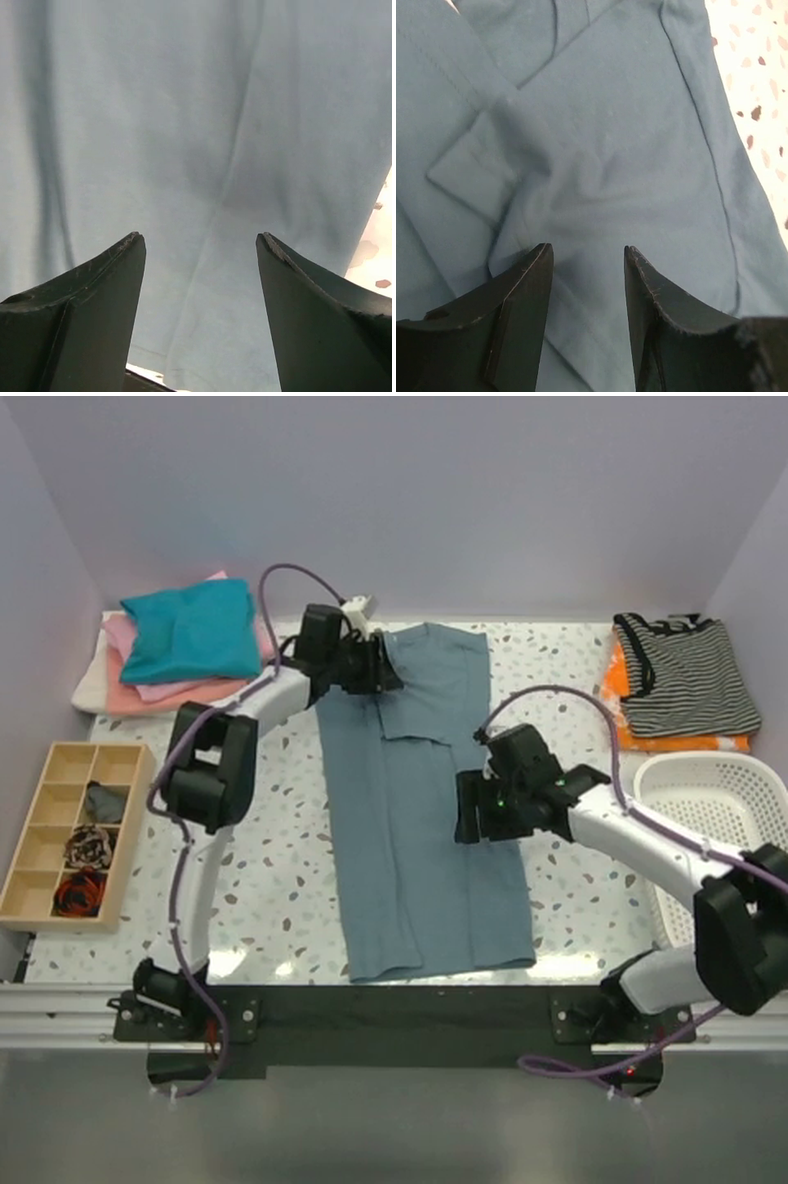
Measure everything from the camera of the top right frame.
How much lateral travel brings the tool tip in line with the folded-in sleeve at (474,167), in millimeters?
53 millimeters left
Determine the axial distance between the fingertips and the folded-in sleeve at (474,167). (Unit: millimeters)
29 millimeters
